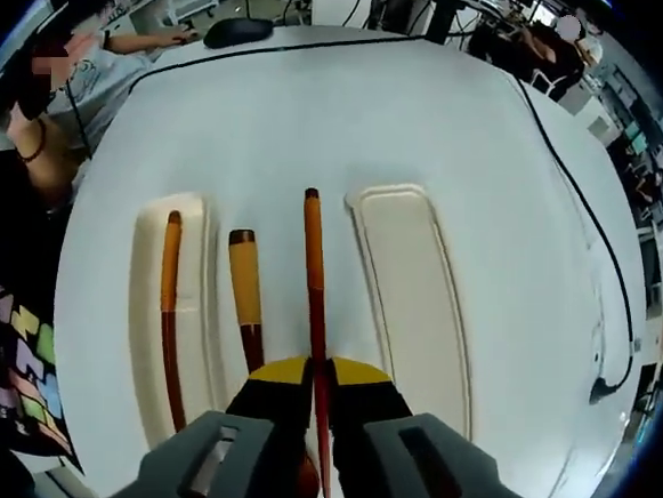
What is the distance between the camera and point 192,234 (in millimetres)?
132

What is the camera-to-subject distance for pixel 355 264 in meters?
0.136

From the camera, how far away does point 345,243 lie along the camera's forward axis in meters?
0.140

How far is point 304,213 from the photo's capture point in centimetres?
14.0

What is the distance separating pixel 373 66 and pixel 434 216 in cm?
18.6

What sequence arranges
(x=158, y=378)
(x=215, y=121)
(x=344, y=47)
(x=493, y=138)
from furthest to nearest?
(x=344, y=47) → (x=493, y=138) → (x=215, y=121) → (x=158, y=378)

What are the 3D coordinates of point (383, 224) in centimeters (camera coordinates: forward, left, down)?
(14.4, -3.2, -1.5)

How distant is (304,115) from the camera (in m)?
0.170

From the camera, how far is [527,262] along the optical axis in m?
0.148

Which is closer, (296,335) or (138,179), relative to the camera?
(296,335)

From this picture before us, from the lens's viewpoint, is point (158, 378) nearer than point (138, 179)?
Yes

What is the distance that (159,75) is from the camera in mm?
194

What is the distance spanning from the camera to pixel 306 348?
0.120 metres

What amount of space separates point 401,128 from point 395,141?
1.8 centimetres

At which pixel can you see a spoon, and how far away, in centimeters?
(244,307), 11.8 centimeters

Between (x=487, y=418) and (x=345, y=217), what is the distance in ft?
0.576

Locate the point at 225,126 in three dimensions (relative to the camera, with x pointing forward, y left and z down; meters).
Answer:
(0.163, 0.085, -0.100)

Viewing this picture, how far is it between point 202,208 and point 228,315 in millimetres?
69
